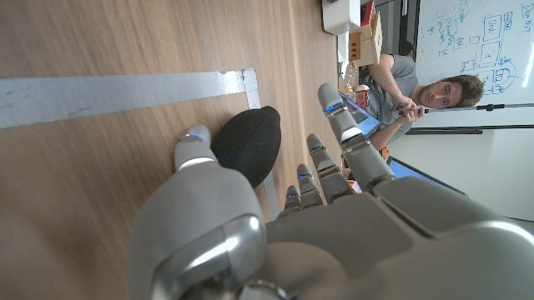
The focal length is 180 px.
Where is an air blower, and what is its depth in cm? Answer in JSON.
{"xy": [248, 143], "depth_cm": 13.3}
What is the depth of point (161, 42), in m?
0.125
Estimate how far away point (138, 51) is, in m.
0.116
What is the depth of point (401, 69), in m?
1.176
